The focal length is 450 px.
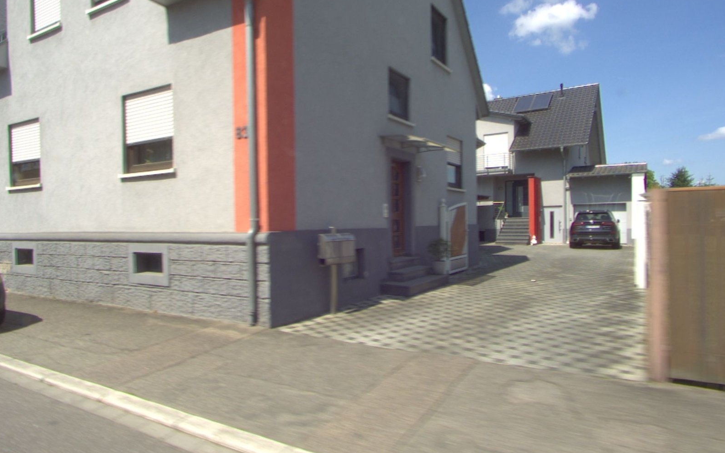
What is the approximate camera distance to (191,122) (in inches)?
262

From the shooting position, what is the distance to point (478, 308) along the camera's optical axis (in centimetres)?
738

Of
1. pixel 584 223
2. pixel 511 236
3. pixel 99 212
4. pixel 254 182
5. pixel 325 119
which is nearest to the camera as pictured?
pixel 254 182

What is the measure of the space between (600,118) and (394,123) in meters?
28.2

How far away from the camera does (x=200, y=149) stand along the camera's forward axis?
21.5 feet

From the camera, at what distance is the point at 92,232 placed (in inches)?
309

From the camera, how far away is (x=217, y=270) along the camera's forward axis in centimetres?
640

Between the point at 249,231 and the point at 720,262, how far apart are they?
503 cm

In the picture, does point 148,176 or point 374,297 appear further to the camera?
point 374,297

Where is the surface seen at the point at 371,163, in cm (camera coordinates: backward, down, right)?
(-836, -112, 16)

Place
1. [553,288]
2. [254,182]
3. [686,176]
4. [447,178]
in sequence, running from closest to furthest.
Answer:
[254,182]
[553,288]
[447,178]
[686,176]

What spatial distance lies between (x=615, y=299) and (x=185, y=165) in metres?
7.53

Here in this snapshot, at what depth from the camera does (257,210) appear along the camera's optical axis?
6033 millimetres

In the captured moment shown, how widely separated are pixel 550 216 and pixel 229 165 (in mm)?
23327

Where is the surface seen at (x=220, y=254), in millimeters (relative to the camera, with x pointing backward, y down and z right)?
(-6351, 380, -2045)

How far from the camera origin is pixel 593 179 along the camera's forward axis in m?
25.0

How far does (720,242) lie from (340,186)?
16.2 ft

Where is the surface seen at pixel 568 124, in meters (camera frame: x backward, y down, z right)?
(-26.79, -5.70, 11.88)

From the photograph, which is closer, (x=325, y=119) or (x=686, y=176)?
(x=325, y=119)

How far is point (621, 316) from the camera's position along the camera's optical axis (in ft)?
22.2

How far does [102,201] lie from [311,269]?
13.6 ft

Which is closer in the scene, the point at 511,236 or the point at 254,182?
the point at 254,182

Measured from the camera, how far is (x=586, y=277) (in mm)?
10947
